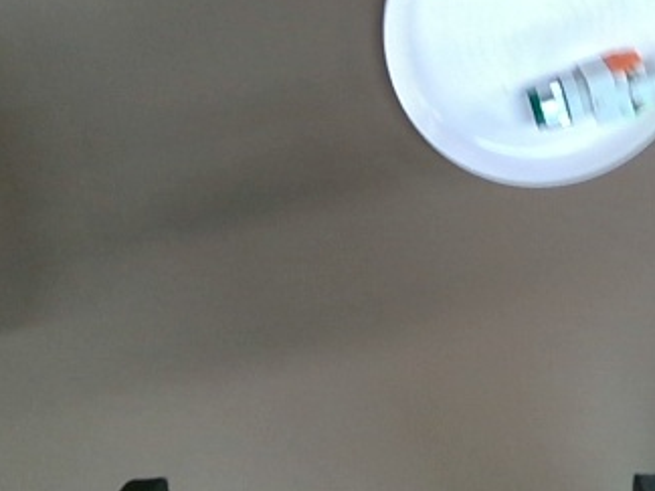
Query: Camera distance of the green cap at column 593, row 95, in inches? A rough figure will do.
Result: Somewhere near 17 inches.
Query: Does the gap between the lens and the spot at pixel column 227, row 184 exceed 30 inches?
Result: no
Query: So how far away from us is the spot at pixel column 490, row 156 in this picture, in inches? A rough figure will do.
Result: Roughly 19 inches.
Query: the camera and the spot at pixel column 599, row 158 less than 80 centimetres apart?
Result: yes
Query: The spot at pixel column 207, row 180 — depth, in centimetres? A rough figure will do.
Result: I'd estimate 52 centimetres.
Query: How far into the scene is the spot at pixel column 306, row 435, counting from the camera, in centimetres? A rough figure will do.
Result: Approximately 61 centimetres.
